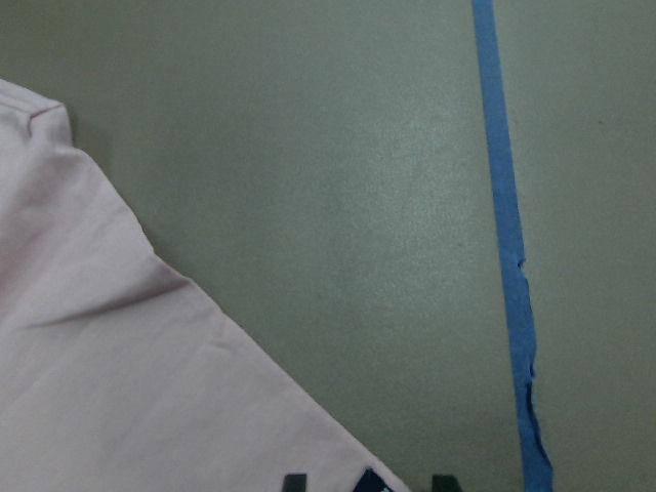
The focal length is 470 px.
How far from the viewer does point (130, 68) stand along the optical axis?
23.0 centimetres

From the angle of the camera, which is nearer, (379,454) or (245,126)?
(379,454)

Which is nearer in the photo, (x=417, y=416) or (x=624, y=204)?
(x=417, y=416)

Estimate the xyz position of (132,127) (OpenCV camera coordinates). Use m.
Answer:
(-0.090, -0.053, 0.217)

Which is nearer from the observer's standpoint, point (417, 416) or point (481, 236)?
point (417, 416)

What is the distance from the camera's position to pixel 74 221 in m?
0.20

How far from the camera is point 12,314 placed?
18.4cm

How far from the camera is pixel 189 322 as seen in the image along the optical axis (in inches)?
7.13

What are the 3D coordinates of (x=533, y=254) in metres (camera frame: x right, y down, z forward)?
(0.081, 0.004, 0.189)

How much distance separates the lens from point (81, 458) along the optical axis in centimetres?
16.4

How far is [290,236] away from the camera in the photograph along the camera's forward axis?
19.4cm

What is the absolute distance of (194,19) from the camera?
0.24 meters

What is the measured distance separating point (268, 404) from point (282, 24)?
182 millimetres

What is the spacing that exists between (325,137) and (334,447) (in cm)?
12.8

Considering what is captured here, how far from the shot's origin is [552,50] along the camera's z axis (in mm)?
228

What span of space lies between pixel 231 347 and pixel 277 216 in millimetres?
56

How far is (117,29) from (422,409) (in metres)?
0.23

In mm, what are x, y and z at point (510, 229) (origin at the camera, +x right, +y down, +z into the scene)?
(74, -6, 193)

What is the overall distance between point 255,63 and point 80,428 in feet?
0.57

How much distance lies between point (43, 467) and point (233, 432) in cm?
6.6

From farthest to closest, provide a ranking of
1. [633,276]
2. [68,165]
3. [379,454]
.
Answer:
[68,165], [633,276], [379,454]

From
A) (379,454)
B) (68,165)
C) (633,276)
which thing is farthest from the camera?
(68,165)

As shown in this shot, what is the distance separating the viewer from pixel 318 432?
165 millimetres
